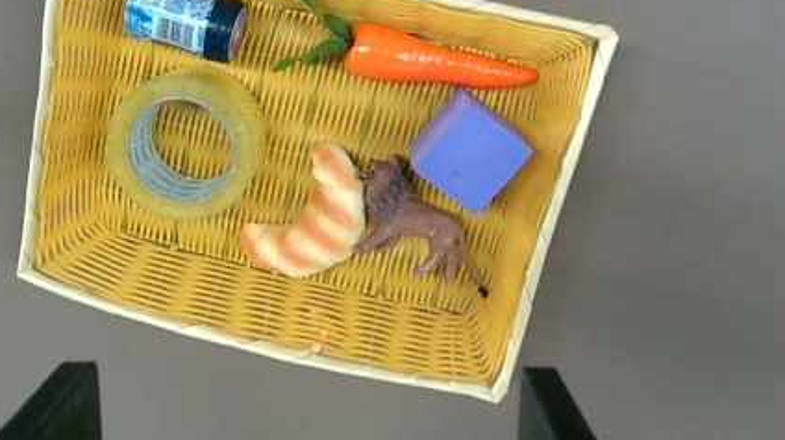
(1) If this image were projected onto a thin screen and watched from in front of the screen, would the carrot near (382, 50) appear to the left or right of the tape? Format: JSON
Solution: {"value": "right"}
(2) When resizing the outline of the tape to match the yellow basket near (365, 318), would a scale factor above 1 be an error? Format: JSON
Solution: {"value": "no"}
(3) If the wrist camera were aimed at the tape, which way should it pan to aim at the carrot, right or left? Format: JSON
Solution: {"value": "right"}
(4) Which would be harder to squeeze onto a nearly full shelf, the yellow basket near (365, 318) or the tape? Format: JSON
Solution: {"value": "the yellow basket"}
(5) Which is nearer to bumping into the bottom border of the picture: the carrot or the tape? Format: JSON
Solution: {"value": "the tape"}
